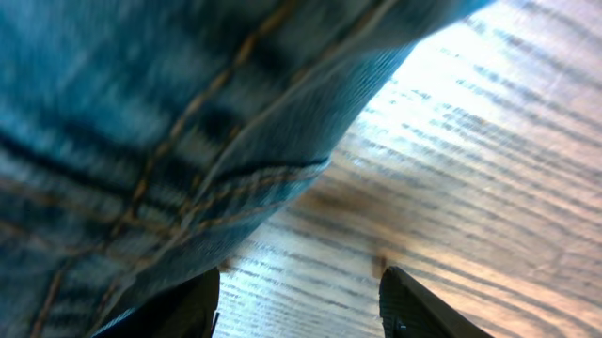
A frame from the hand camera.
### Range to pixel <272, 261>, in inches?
4.0

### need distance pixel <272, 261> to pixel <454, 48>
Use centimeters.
8.2

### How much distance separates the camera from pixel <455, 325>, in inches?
2.3

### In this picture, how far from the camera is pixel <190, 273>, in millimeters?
90

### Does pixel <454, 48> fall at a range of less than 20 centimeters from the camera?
Yes.

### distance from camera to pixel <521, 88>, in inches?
3.2

